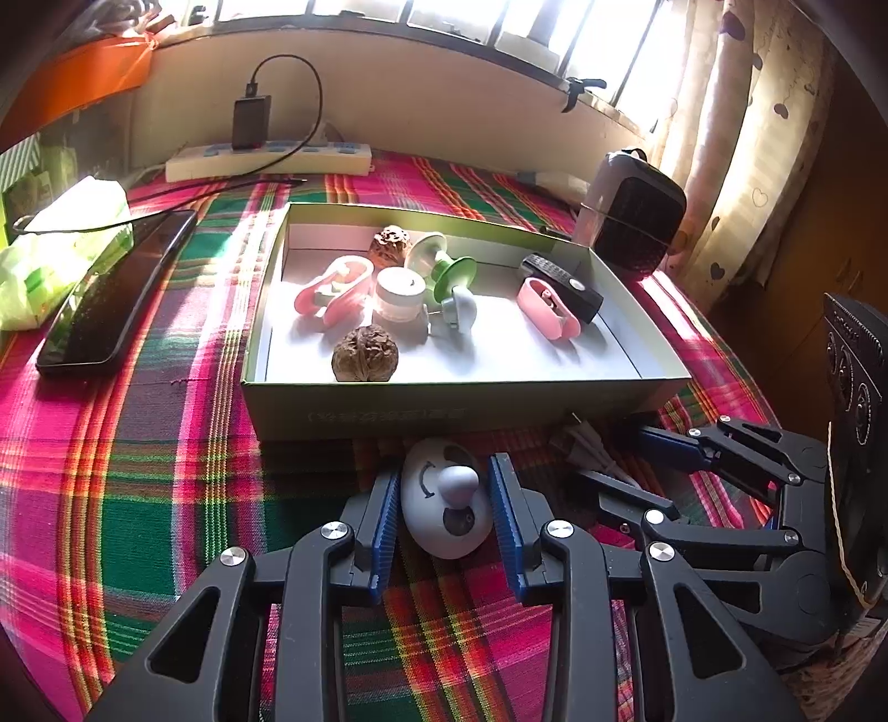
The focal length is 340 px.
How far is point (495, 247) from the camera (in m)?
0.245
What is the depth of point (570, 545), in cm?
7.1
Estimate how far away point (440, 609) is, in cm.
10.0
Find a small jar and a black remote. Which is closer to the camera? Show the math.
Small jar: pixel (399, 291), depth ≈ 17.2 cm
Black remote: pixel (584, 301), depth ≈ 22.5 cm
Depths: 17.2 < 22.5
Closer: small jar
